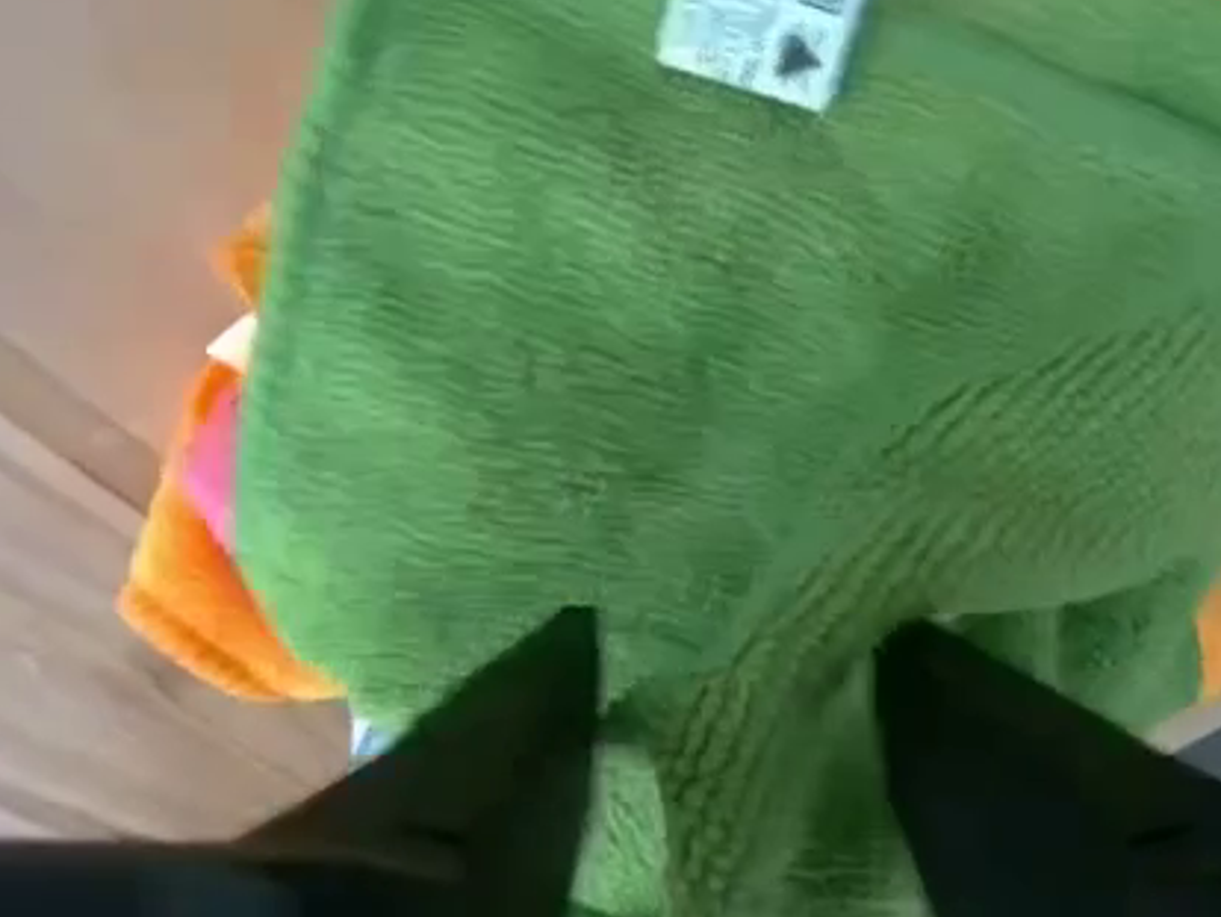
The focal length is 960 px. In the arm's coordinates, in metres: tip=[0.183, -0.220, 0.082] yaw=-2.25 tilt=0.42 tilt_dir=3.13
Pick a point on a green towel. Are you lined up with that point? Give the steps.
Green towel: at (750, 370)
Where the gripper would land: (749, 658)
Gap right in the image: about 0.007 m
Gap up in the image: about 0.023 m
Image right, in the arm's axes = (cos(yaw), sin(yaw)) = (cos(-2.25), sin(-2.25)) = (-0.628, -0.778)
Image up, in the arm's axes = (-sin(yaw), cos(yaw)) = (0.778, -0.628)
Move = gap right * image right + gap up * image up = 0.007 * (-0.628, -0.778) + 0.023 * (0.778, -0.628) = (0.013, -0.020) m
Goal = tip + move = (0.183, -0.220) + (0.013, -0.020) = (0.196, -0.240) m
Length of the move = sqrt(0.013^2 + (-0.020)^2) = 0.024 m
Lined up (within 0.02 m)? 0.024 >= 0.02, so no
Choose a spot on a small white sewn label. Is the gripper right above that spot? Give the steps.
Small white sewn label: at (762, 16)
Where the gripper would land: (749, 658)
Gap right in the image: about 0.014 m
Gap up in the image: about 0.058 m
Image right, in the arm's axes = (cos(yaw), sin(yaw)) = (cos(-2.25), sin(-2.25)) = (-0.628, -0.778)
Image up, in the arm's axes = (-sin(yaw), cos(yaw)) = (0.778, -0.628)
Move = gap right * image right + gap up * image up = 0.014 * (-0.628, -0.778) + 0.058 * (0.778, -0.628) = (0.036, -0.047) m
Goal = tip + move = (0.183, -0.220) + (0.036, -0.047) = (0.219, -0.267) m
Length of the move = sqrt(0.036^2 + (-0.047)^2) = 0.059 m
Lined up (within 0.02 m)? 0.059 >= 0.02, so no
